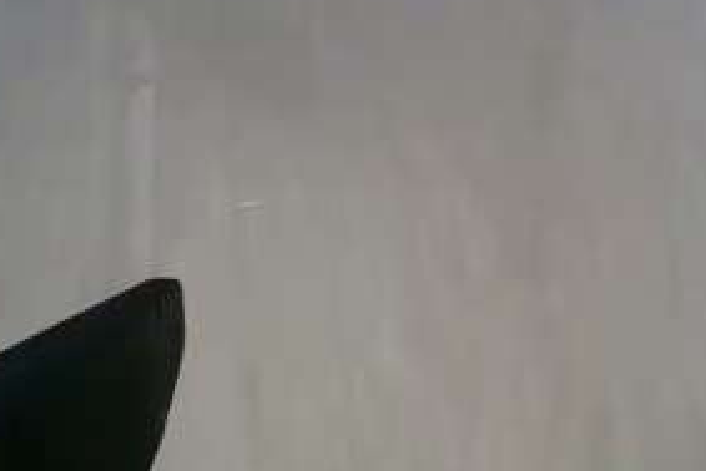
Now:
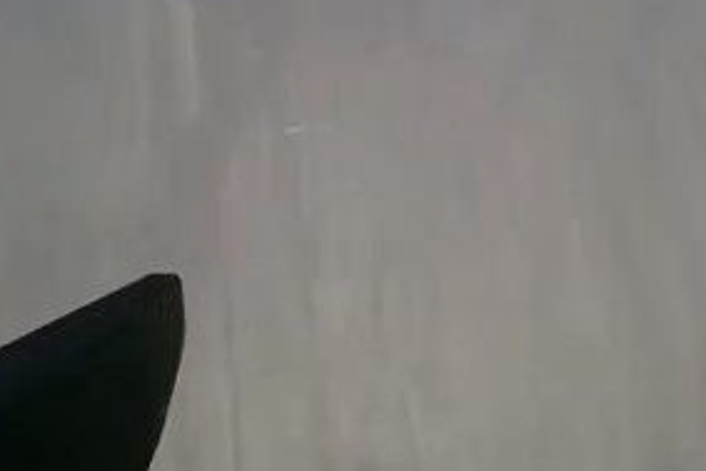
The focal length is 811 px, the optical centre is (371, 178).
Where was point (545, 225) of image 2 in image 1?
[234, 249]
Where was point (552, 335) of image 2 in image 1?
[218, 340]
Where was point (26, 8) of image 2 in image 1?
out of view
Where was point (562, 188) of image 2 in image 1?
[255, 218]
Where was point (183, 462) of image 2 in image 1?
out of view
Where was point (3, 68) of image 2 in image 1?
out of view
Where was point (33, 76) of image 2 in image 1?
out of view
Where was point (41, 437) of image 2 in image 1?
on the gripper
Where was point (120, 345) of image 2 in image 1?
on the gripper
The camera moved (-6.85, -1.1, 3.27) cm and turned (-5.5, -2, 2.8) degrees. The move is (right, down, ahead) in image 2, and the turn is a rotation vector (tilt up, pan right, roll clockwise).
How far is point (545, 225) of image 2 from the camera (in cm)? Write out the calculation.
In image 1: (234, 249)
Lens distortion: small
Corrected for the turn = (234, 249) rotated by (5.5, 2, -2.8) degrees = (265, 177)
Shift in x = 265 - 545 = -280 px
Pixels from centre = 265 - 371 = -106 px
Depth = (focal length * move right - pixels from centre * move ahead) / shift = (811 * (-6.85) - (-106) * 3.27) / (-280) = (-5555.35 - (-346.62)) / (-280) = -5208.73 / (-280) = 18.6 cm
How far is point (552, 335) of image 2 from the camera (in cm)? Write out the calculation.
In image 1: (218, 340)
Lens distortion: small
Corrected for the turn = (218, 340) rotated by (5.5, 2, -2.8) degrees = (255, 266)
Shift in x = 255 - 552 = -297 px
Pixels from centre = 255 - 371 = -116 px
Depth = (focal length * move right - pixels from centre * move ahead) / shift = (811 * (-6.85) - (-116) * 3.27) / (-297) = (-5555.35 - (-379.32)) / (-297) = -5176.03 / (-297) = 17.4 cm
